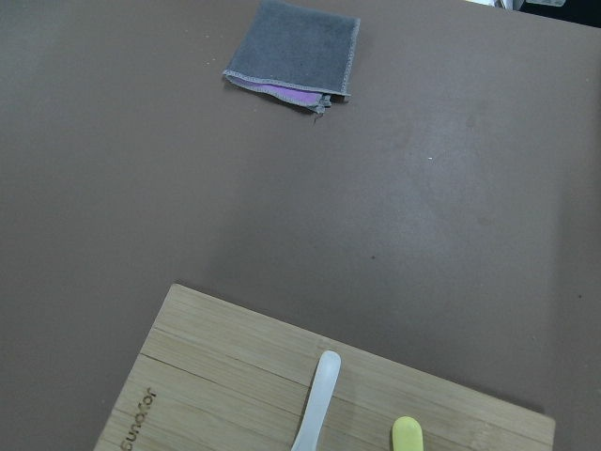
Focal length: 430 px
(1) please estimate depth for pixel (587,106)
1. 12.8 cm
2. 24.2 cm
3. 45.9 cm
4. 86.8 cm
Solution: 3. 45.9 cm
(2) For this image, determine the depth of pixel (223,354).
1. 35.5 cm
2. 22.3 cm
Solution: 1. 35.5 cm
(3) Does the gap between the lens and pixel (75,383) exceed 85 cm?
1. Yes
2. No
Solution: 2. No
